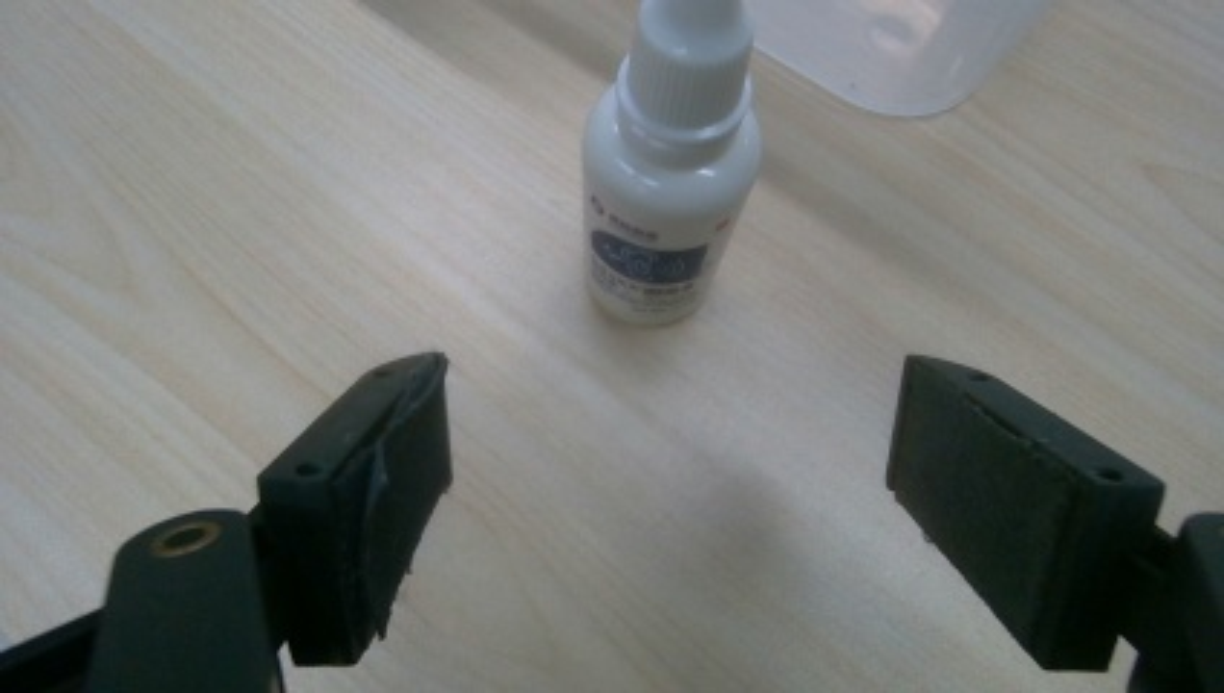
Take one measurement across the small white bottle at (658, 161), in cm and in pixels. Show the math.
Actual size ≈ 2.8 cm
Endpoints: (584, 161), (757, 161)
Size in pixels = 757 - 584 = 173 px
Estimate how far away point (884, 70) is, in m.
0.174
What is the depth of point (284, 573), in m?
0.063
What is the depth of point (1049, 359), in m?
0.149
